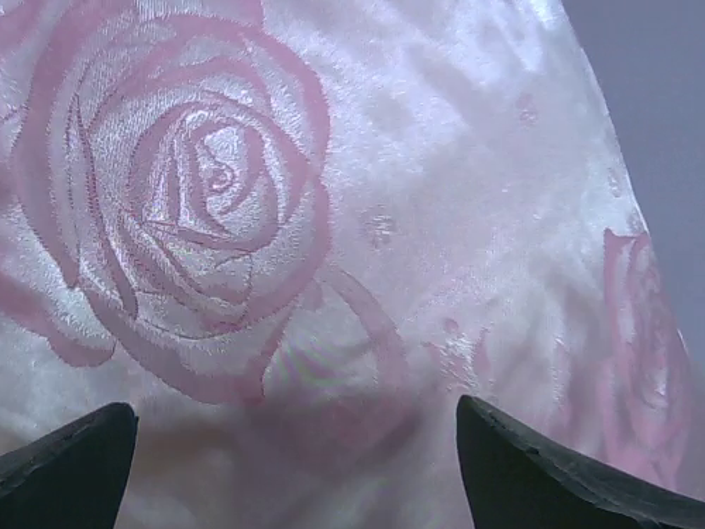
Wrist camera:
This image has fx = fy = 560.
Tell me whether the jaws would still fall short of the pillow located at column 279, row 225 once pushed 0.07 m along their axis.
No.
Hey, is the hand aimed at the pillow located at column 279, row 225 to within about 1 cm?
No.
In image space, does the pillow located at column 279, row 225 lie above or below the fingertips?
Above.
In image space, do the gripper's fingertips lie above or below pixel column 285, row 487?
Above.
